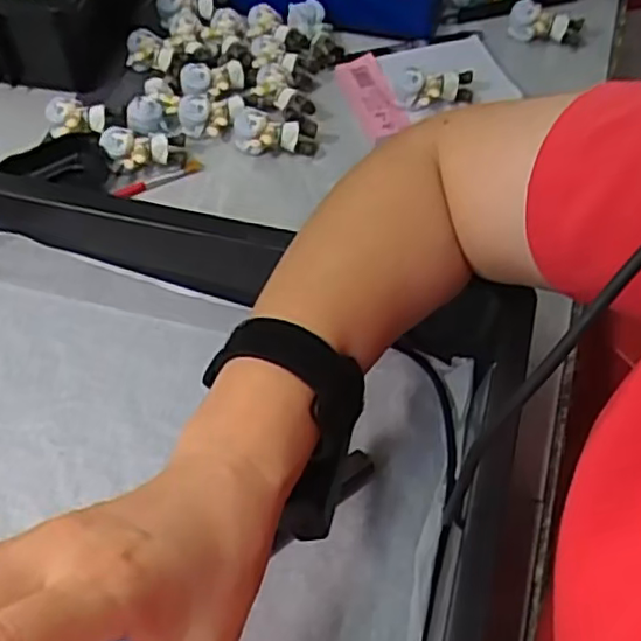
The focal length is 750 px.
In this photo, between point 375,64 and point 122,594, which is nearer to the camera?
point 122,594

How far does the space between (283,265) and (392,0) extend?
34.2cm

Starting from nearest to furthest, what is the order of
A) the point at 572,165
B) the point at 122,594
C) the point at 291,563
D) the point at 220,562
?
1. the point at 122,594
2. the point at 220,562
3. the point at 572,165
4. the point at 291,563

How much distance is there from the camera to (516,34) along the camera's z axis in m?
0.59

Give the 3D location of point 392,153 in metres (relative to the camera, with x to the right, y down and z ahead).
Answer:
(0.035, -0.080, 0.359)

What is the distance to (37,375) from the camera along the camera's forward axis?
0.46m

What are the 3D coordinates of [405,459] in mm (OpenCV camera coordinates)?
(49, 80, 427)

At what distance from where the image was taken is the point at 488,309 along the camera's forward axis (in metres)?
0.40

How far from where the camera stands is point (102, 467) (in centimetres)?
43.2

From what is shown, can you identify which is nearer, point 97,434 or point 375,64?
point 97,434

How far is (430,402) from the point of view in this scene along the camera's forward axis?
447 mm

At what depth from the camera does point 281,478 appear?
0.28 meters

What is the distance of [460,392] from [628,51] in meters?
0.51

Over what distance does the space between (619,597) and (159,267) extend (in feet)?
1.02

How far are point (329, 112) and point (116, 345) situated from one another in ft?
0.77

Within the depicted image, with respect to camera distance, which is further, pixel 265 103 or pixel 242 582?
pixel 265 103

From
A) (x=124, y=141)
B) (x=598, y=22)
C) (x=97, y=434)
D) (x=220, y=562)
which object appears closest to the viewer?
(x=220, y=562)

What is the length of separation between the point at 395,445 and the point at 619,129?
22.0 cm

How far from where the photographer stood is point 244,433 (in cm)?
29.0

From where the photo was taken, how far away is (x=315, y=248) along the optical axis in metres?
0.34

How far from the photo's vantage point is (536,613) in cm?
38.8

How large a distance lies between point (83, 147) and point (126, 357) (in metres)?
0.17

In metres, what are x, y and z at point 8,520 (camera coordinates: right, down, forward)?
(-0.170, 0.109, 0.414)
